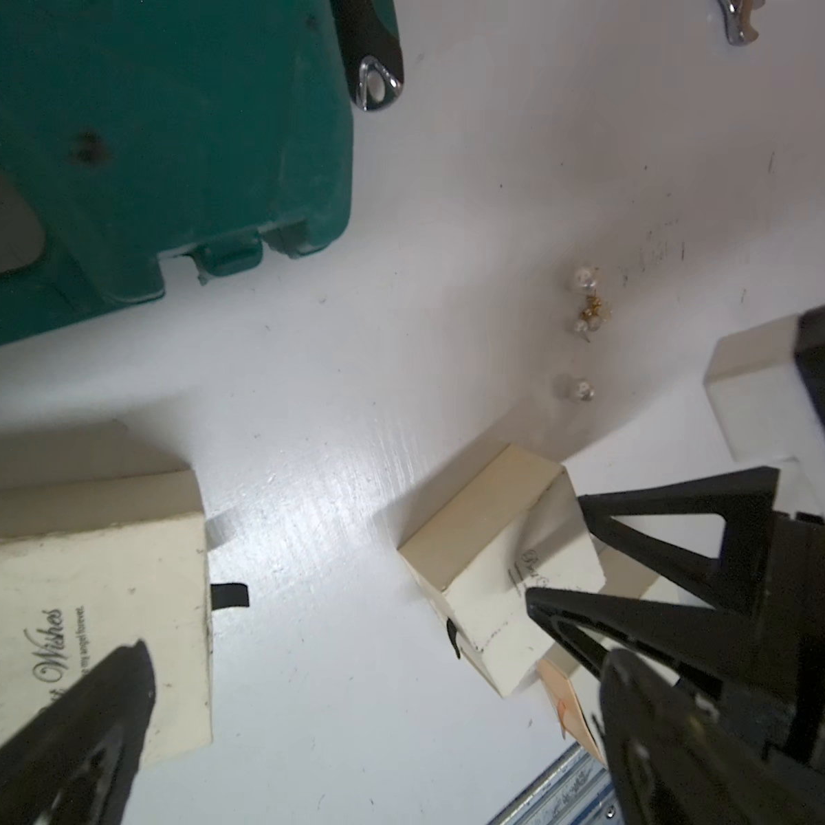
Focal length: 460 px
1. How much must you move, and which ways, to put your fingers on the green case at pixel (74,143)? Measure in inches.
left by 2.3, up by 3.6 and forward by 1.7
